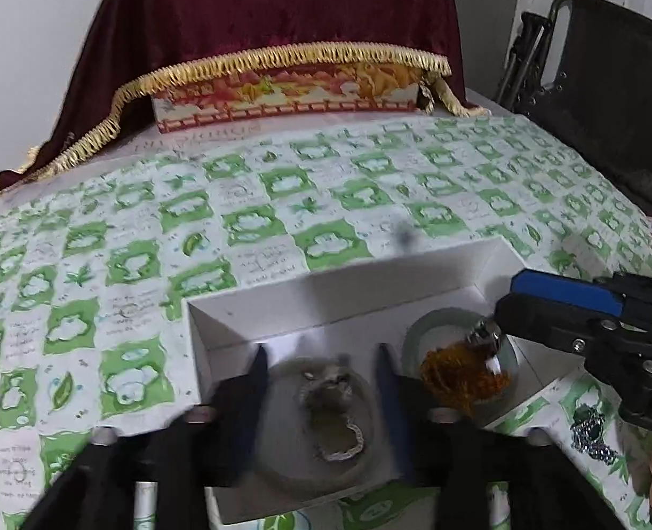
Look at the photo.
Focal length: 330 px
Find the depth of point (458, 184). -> Somewhere near 12.2 inches.
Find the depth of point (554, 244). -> Somewhere near 10.0 inches.
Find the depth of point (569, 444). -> Somewhere near 5.1 inches.
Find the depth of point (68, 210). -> Somewhere near 9.9 inches.
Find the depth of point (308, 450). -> Somewhere near 5.2 inches.
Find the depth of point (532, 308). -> Somewhere near 4.4 inches.
